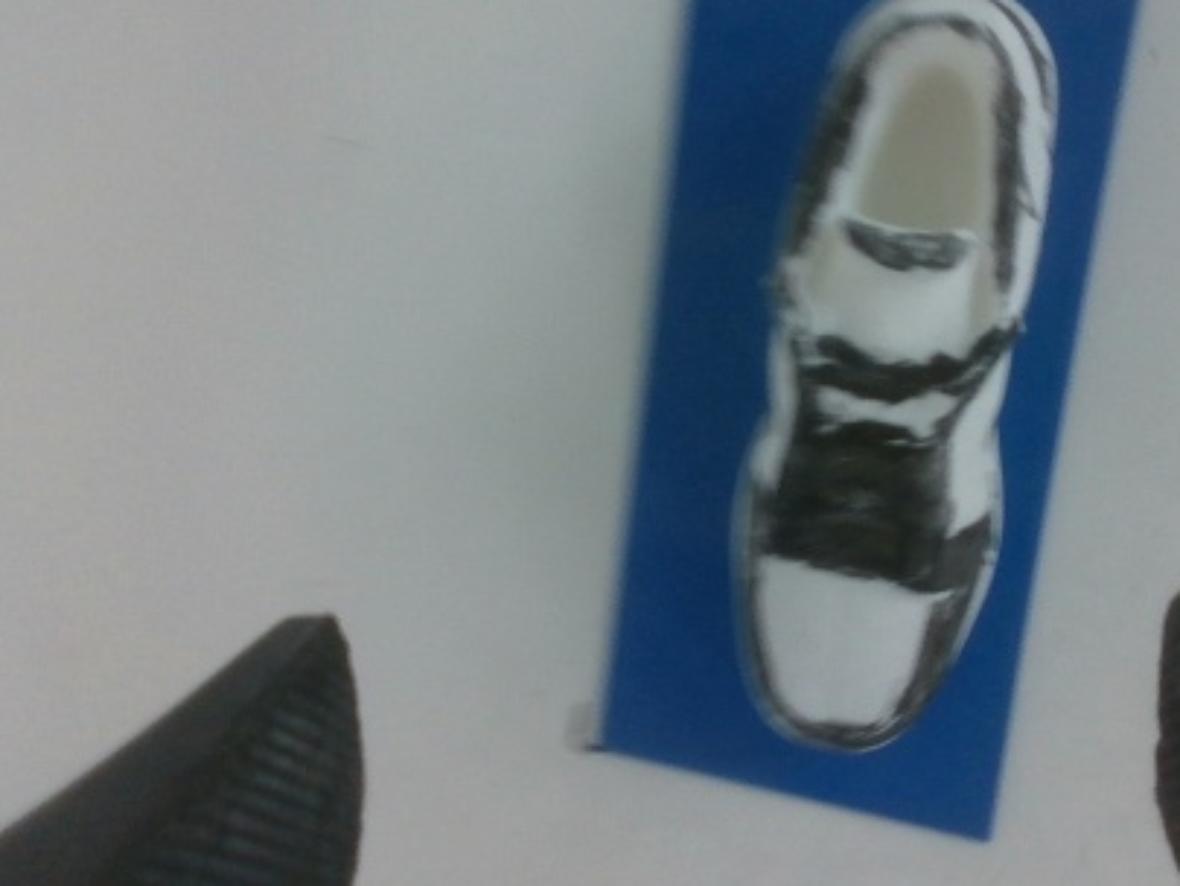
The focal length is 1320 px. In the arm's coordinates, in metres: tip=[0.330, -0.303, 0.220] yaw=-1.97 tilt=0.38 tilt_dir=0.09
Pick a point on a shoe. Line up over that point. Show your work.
Shoe: at (872, 502)
Where the gripper would land: (886, 505)
Gap right in the image ≈ -0.002 m
Gap up in the image ≈ 0.000 m
Image right, in the arm's axes = (cos(yaw), sin(yaw)) = (cos(-1.97), sin(-1.97)) = (-0.389, -0.921)
Image up, in the arm's axes = (-sin(yaw), cos(yaw)) = (0.921, -0.389)
Move = gap right · image right + gap up · image up = -0.002 · (-0.389, -0.921) + 0.000 · (0.921, -0.389) = (0.001, 0.002) m
Goal = tip + move = (0.330, -0.303) + (0.001, 0.002) = (0.331, -0.301) m
Distance to move = √(0.001² + 0.002²) = 0.002 m
Lined up to begin with (within 0.02 m)? 0.002 < 0.02, so yes
